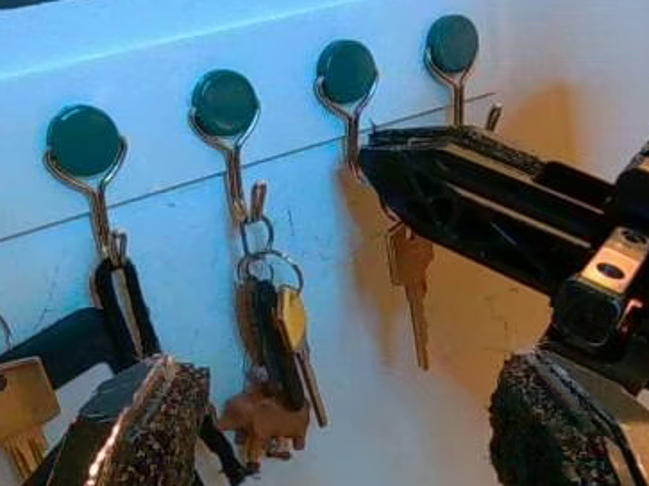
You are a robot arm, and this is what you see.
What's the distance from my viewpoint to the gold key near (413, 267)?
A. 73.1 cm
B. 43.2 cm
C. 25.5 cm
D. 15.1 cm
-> C
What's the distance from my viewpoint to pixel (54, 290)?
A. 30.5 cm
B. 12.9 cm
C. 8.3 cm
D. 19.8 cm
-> D
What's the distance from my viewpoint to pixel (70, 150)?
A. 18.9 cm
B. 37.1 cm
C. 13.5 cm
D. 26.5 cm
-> A
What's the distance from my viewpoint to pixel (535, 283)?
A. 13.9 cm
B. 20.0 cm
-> B
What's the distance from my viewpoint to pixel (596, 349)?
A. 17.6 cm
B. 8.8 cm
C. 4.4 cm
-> A
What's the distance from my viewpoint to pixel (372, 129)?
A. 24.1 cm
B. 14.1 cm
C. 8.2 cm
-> A
